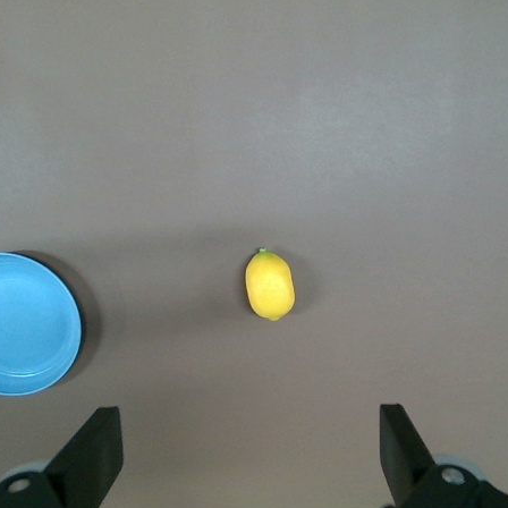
How long is the lemon physically in millimeters? Roughly is fine. Use a full sentence. The actual length of the lemon is close to 93 millimeters.
How far does the camera sit from the lemon in millimeters? Roughly is fine. Use a full sentence. Measured from the camera, the lemon is 536 millimeters away.
I'm about to grab the lemon. How wide is it in millimeters? Roughly is fine. Use a full sentence. The true width of the lemon is 58 millimeters.
Could you work out the distance between the blue plate located at (3, 314) and the lemon located at (269, 280) in millimeters? Roughly is fine. Reply in plain English. Straight-line distance, the blue plate located at (3, 314) to the lemon located at (269, 280): 369 millimeters.
Quick one: depth of the blue plate located at (3, 314) in millimeters? Roughly is fine. Use a full sentence. The picture puts the blue plate located at (3, 314) at a depth of 590 millimeters.
